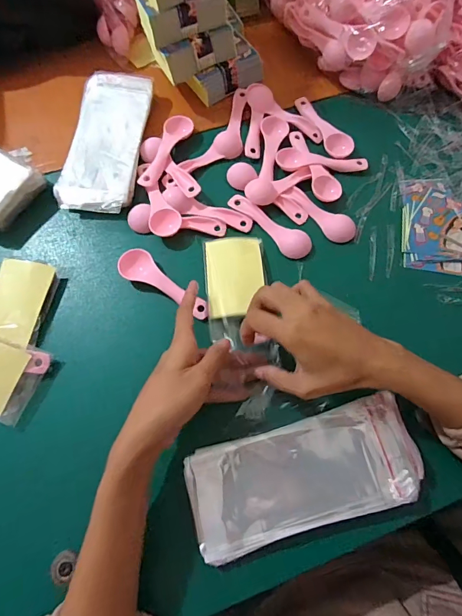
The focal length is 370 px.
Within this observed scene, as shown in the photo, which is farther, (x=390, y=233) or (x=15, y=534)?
(x=390, y=233)

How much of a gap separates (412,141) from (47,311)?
482mm

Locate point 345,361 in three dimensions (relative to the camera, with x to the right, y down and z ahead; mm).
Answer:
(93, 40, 295)

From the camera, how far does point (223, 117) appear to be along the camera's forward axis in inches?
18.64

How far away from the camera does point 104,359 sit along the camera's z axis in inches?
15.95

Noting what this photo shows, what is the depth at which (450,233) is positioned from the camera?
0.402 meters

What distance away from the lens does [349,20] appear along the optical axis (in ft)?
1.368

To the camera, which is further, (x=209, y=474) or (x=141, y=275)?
(x=141, y=275)

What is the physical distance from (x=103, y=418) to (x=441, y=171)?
1.590ft

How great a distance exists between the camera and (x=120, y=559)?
0.282 metres

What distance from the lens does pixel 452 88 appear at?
458 mm

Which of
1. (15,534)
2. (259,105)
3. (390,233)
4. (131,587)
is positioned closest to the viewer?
(131,587)

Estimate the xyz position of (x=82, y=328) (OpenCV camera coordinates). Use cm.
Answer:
(-15.3, 1.8, 40.2)

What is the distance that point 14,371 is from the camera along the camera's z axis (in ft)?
1.224

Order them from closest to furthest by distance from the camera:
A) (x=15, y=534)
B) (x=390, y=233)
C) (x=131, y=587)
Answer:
(x=131, y=587) < (x=15, y=534) < (x=390, y=233)

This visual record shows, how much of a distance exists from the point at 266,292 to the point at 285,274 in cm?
7.7

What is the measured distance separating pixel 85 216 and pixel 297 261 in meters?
0.253

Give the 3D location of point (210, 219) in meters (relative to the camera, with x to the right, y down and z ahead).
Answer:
(-0.022, -0.106, 0.428)

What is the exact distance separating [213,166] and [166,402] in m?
0.293

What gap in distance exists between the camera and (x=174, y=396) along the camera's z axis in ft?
0.976

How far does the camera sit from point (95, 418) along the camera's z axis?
39.6cm

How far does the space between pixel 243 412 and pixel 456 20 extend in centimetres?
54.2
